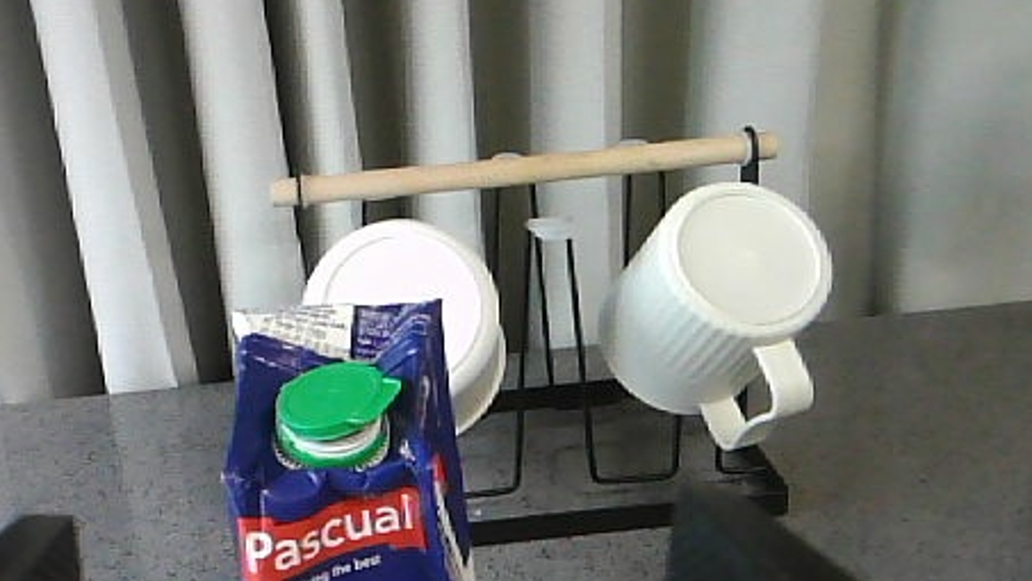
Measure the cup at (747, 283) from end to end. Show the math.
Physical size ~ 11.1 cm
Endpoints: (673, 410), (793, 206)
Size in the image = sqrt((793 - 673)**2 + (410 - 206)**2) = 237 px
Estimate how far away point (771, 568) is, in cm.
9.2
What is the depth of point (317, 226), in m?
0.66
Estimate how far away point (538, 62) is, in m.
0.66
